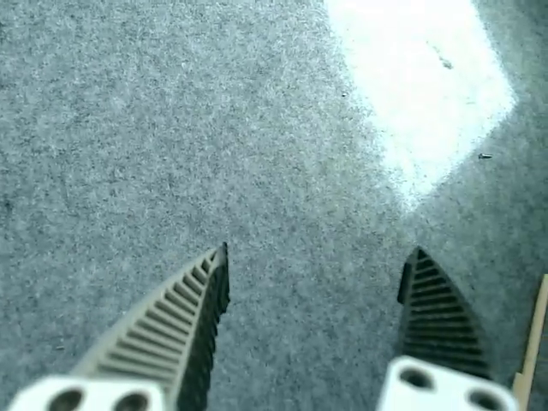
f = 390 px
**What's the camera depth reading for the spot at [448, 321]?**
9.2 cm

**For this image, determine the depth of the spot at [30, 155].**
17.5 cm

**The spot at [145, 161]: less than 8 cm from camera?**
no

**What's the range from the camera to the spot at [170, 62]?**
19.4 cm

